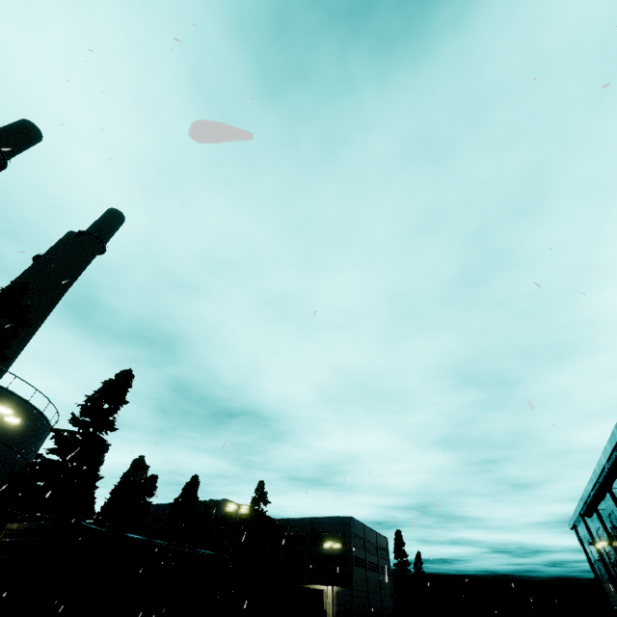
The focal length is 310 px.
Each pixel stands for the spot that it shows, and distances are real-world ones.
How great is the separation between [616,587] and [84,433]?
6875cm

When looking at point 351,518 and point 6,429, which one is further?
point 351,518

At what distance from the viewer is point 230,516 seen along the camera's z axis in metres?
42.6

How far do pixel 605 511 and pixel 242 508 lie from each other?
146 ft

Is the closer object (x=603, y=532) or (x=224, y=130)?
(x=224, y=130)

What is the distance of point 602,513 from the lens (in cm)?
3981

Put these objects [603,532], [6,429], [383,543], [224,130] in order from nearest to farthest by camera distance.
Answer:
1. [224,130]
2. [6,429]
3. [603,532]
4. [383,543]

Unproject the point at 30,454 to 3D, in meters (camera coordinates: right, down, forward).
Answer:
(-23.22, 12.19, 25.75)

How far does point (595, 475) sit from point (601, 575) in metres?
29.2

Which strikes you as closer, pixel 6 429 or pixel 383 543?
pixel 6 429

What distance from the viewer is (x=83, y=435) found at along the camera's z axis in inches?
906

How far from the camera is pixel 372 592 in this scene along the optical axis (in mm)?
56594

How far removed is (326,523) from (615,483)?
43.8m

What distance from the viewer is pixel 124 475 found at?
140 ft

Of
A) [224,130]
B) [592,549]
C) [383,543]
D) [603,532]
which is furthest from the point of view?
[383,543]

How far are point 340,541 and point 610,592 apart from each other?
4040cm

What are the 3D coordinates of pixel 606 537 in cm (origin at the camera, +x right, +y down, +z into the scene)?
(3787, 2906, 3916)

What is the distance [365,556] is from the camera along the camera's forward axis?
58.0 m

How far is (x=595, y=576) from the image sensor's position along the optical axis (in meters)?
49.9

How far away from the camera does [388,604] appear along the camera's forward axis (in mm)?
62094

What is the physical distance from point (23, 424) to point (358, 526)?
2250 inches

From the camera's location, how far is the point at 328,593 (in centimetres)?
4412

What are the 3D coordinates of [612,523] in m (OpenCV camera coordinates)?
(37.10, 26.28, 37.62)
